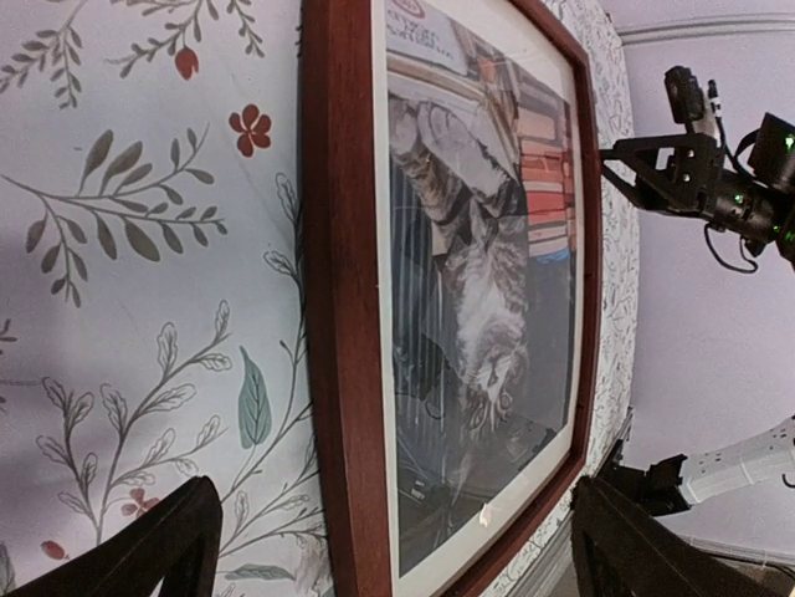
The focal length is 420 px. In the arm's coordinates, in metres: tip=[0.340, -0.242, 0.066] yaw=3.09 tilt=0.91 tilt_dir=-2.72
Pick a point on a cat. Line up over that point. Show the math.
Cat: pixel (473, 204)
Spot straight below the gripper: (256, 435)
Gap right in the image ≈ 0.134 m
Gap up in the image ≈ 0.089 m
Image right, in the arm's axes = (cos(yaw), sin(yaw)) = (cos(3.09), sin(3.09)) = (-0.999, 0.052)
Image up, in the arm's axes = (-sin(yaw), cos(yaw)) = (-0.052, -0.999)
Move = gap right × image right + gap up × image up = 0.134 × (-0.999, 0.052) + 0.089 × (-0.052, -0.999) = (-0.138, -0.082) m
Goal = tip + move = (0.340, -0.242) + (-0.138, -0.082) = (0.202, -0.324) m
Length of the move = √((-0.138)² + (-0.082)²) = 0.161 m
Lined up already (within 0.02 m)? 0.161 ≥ 0.02, so no
